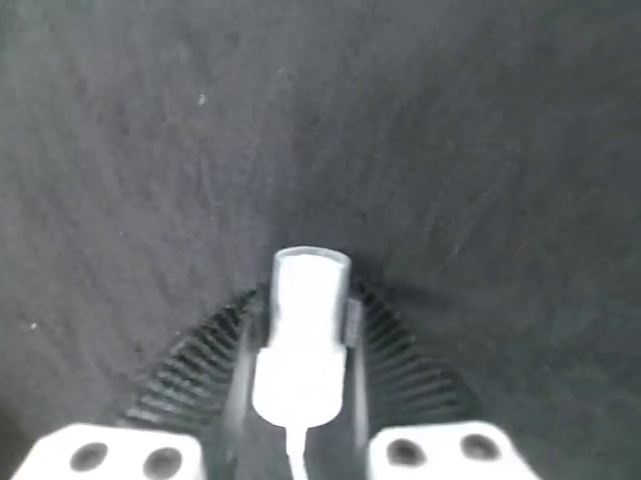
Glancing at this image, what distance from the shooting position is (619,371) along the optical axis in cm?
11.9

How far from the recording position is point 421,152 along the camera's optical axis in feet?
0.368

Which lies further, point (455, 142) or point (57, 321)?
point (57, 321)

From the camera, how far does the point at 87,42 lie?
0.392 feet

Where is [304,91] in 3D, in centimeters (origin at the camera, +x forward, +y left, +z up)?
(11.3, 0.2, 3.6)

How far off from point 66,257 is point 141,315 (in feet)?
0.095

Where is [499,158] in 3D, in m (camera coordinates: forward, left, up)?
(0.109, -0.044, 0.018)

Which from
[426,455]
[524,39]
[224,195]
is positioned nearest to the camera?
[426,455]

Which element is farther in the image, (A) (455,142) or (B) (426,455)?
(A) (455,142)

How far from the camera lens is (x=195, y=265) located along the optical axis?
0.436 ft

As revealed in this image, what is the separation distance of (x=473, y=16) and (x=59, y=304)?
0.472 feet

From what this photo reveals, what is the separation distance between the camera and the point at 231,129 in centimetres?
11.9

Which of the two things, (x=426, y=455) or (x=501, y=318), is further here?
(x=501, y=318)

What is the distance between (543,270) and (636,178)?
2.9cm

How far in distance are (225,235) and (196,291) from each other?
0.068ft

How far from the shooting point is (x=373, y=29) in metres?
0.106

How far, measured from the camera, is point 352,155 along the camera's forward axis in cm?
11.5

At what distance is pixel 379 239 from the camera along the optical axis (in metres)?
0.121

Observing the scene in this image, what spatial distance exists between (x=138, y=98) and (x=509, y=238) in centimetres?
10.3

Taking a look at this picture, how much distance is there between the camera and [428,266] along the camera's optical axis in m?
0.120

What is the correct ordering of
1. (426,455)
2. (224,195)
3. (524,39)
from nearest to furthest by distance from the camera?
(426,455), (524,39), (224,195)

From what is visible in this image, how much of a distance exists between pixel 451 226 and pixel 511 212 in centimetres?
1.5

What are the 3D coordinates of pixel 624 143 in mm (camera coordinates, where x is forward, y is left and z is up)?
(103, -70, 21)
